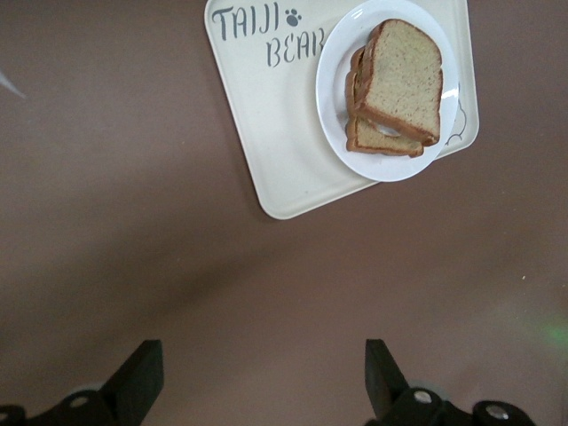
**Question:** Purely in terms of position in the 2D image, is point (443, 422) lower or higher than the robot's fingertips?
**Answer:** lower

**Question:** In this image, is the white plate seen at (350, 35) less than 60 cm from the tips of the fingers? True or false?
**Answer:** true

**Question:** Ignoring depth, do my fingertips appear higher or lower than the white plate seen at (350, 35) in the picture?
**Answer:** lower

